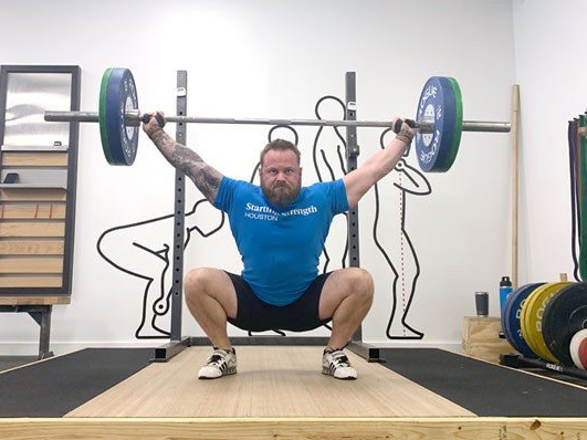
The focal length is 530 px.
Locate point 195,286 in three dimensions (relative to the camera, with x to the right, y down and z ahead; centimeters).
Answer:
(-36, 24, 191)

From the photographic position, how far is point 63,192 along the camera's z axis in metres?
3.67

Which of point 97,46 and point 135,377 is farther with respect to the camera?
point 97,46

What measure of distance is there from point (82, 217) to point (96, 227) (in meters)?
0.12

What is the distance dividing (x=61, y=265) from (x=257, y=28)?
220cm

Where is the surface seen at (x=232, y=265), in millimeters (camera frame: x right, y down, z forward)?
(-425, 321, 3705)

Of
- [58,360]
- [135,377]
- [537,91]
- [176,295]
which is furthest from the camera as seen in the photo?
[537,91]

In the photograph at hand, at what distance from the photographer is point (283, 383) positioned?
1.78 meters

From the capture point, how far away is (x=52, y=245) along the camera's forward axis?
3.61m

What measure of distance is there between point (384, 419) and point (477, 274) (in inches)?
108

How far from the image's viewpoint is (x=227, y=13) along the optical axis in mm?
3934

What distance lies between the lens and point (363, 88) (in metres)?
3.92

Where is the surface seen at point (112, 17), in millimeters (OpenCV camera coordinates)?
(-1331, -1489, 3873)

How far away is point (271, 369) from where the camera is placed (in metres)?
2.12

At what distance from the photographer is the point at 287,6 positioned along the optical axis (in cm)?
396

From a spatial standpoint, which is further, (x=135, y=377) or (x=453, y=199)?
(x=453, y=199)

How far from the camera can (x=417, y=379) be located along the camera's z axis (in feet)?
6.26

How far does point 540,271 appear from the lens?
3.52m

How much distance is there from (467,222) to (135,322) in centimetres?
242

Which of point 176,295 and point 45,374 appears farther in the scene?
point 176,295

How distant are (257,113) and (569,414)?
298 centimetres

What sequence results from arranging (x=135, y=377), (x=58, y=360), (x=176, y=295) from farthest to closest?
(x=176, y=295)
(x=58, y=360)
(x=135, y=377)

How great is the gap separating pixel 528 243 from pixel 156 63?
9.63 ft
